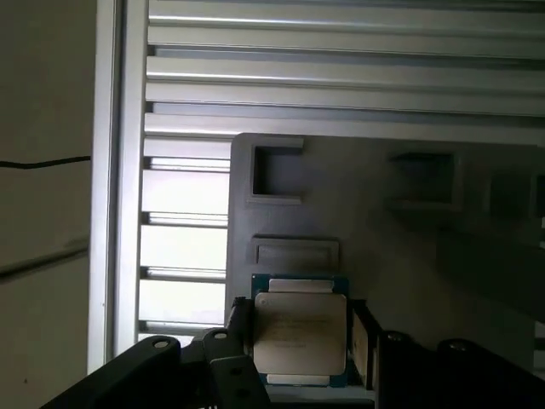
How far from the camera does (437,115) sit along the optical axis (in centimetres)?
23.6

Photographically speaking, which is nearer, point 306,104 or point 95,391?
point 95,391

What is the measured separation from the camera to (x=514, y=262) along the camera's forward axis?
0.15 metres

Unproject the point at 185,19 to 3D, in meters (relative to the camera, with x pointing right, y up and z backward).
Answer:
(-0.062, 0.134, -0.236)

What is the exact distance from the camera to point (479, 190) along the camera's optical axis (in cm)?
23.1

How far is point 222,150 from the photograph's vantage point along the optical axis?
23.9cm

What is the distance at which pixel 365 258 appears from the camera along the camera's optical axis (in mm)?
233

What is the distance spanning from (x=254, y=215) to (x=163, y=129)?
8.9 cm

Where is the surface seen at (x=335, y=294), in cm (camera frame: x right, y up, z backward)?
(2.9, -4.0, -15.7)

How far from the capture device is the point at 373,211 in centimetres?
23.2

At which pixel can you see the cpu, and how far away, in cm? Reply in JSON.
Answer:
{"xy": [300, 331], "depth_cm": 15.3}

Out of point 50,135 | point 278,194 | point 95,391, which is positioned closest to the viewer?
point 95,391

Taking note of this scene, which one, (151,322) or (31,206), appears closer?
(151,322)

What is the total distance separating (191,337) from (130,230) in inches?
3.52

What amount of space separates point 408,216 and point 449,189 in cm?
3.8

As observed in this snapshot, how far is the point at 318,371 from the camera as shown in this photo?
0.15 m

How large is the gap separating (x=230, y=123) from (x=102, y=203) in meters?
0.11

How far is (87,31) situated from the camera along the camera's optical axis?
104.6 cm
